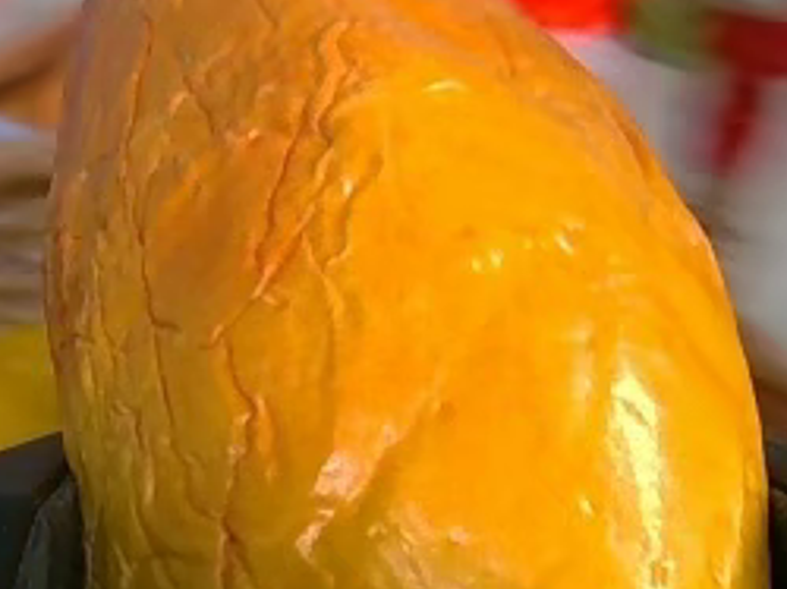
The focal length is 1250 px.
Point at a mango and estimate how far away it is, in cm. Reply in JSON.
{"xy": [407, 467], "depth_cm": 6.8}
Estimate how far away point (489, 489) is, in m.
0.069
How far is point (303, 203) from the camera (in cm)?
7.5
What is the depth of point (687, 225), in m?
0.086
